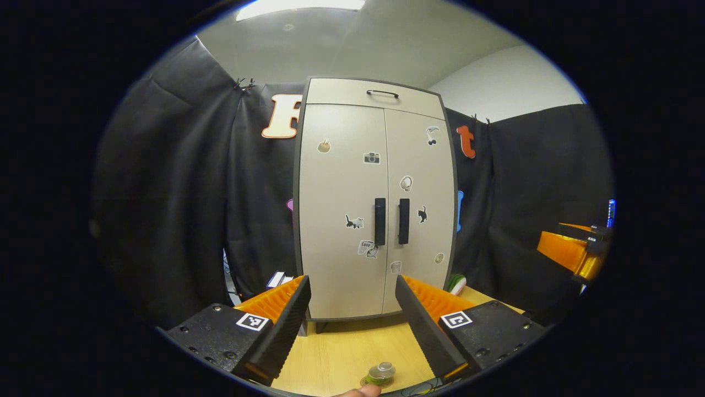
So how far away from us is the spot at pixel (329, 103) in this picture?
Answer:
455 millimeters.
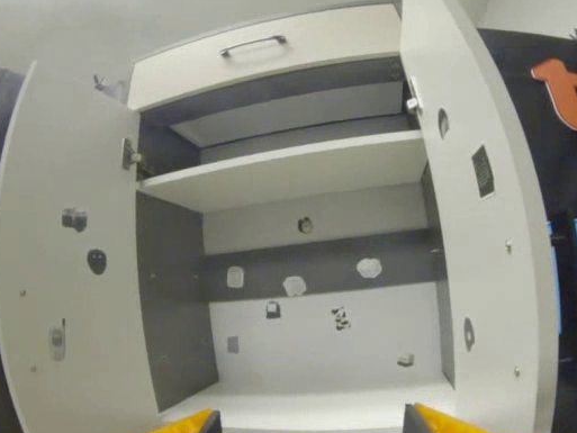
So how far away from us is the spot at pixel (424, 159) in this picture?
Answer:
563 millimeters.
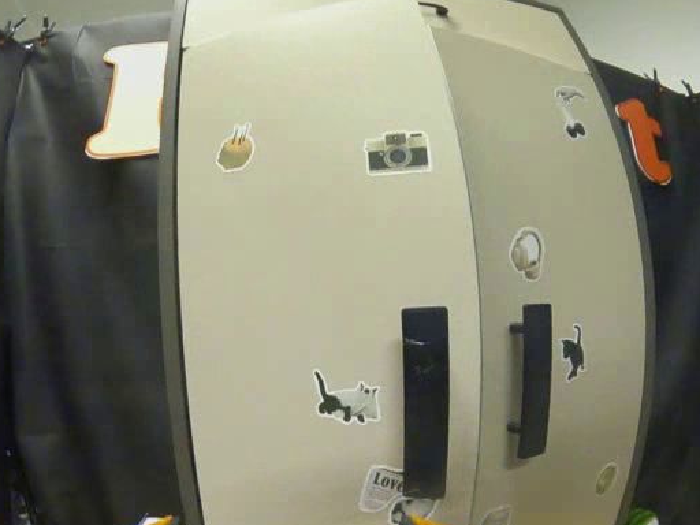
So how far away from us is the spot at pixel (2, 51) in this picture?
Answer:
574 millimeters.
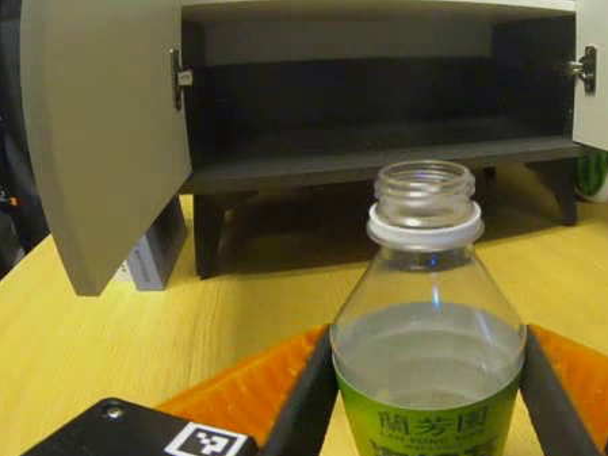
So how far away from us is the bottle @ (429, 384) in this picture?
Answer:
116 millimeters.
